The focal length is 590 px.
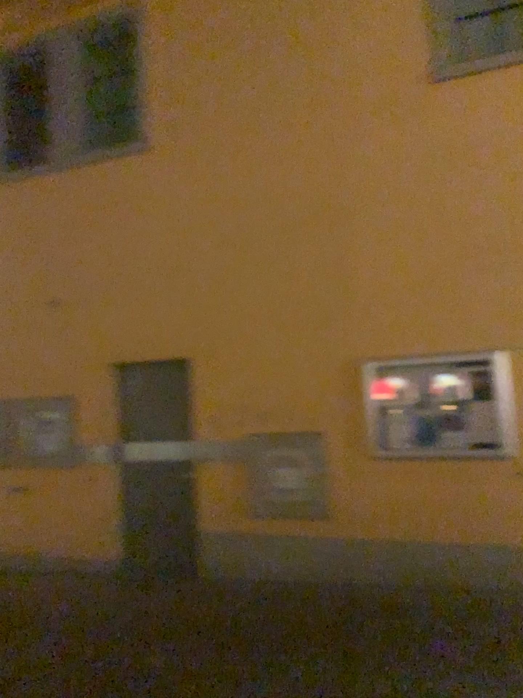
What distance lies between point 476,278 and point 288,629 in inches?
116

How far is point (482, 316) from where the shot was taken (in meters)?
4.59

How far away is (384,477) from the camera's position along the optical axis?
477cm

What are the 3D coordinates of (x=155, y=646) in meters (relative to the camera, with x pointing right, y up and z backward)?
(-0.70, -2.03, -3.93)

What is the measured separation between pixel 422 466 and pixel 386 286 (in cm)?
147

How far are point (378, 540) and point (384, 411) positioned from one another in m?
1.03

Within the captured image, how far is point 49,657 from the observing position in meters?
3.86

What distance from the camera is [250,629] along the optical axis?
13.4ft

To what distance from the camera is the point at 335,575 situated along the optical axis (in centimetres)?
486

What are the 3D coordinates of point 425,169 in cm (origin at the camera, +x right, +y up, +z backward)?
(135, 141, -482)

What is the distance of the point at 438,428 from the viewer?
15.2 feet

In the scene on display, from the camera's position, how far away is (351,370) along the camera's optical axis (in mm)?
4906

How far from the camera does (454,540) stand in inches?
178

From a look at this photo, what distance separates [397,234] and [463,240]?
51 cm

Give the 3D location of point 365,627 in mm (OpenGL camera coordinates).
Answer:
(700, -1908, -3941)

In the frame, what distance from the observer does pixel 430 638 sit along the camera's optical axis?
145 inches
